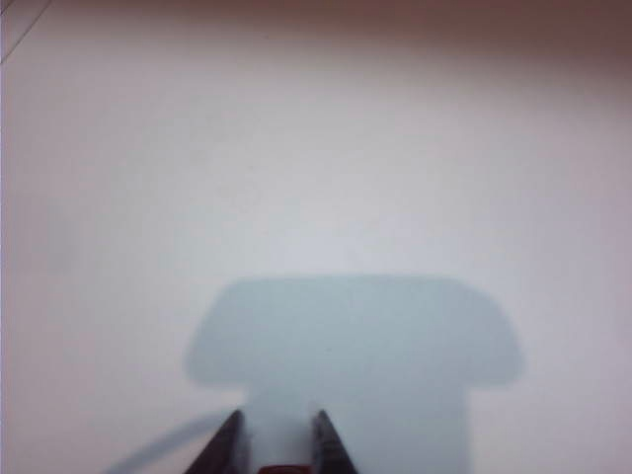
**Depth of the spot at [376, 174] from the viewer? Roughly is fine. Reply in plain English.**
Looks like 14 cm.

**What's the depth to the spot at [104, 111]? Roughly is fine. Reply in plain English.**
Somewhere near 16 cm.

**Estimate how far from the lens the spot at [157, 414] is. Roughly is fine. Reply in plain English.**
The depth is 11 cm.

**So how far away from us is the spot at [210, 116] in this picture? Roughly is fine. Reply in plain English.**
That's 16 cm.

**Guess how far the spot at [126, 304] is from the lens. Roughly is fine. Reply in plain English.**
13 cm.

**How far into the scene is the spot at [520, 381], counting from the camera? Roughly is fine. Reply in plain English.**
Its depth is about 11 cm.

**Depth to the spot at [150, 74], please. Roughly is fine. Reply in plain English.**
Somewhere near 17 cm.

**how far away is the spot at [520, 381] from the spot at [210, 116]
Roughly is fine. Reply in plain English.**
The distance is about 13 cm.

